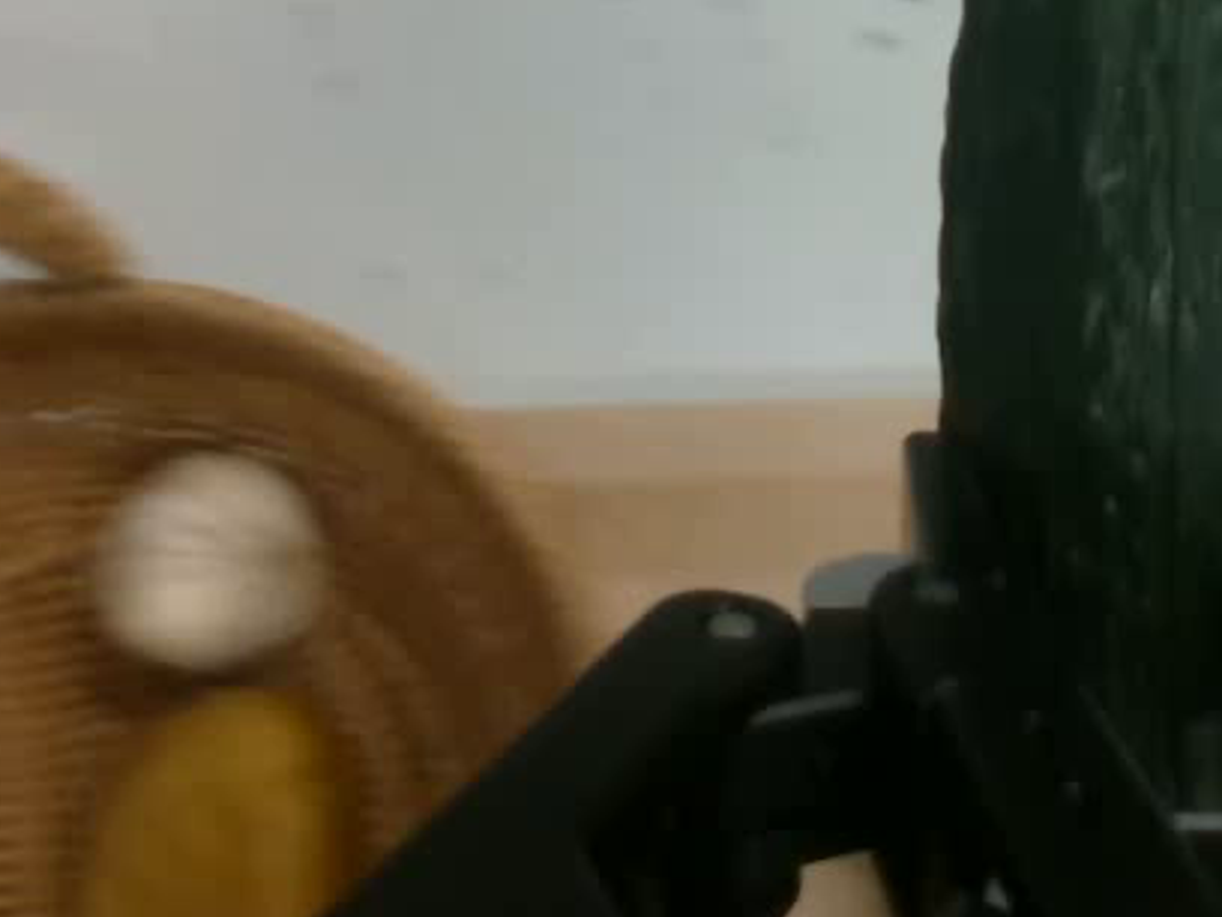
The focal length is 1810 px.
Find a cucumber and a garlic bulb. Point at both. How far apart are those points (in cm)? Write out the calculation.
Cucumber: pixel (1130, 73), depth ≈ 15.1 cm
Garlic bulb: pixel (211, 552), depth ≈ 40.1 cm
Gap across the image ≈ 18.2 cm
Depth gap = 40.1 - 15.1 = 25.0 cm
Straight-line distance = sqrt(gap across the image^2 + depth gap^2) = sqrt(18.2^2 + 25.0^2) = 30.9 cm
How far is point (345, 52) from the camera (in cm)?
50.5
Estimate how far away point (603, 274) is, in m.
0.486
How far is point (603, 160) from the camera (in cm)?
49.9
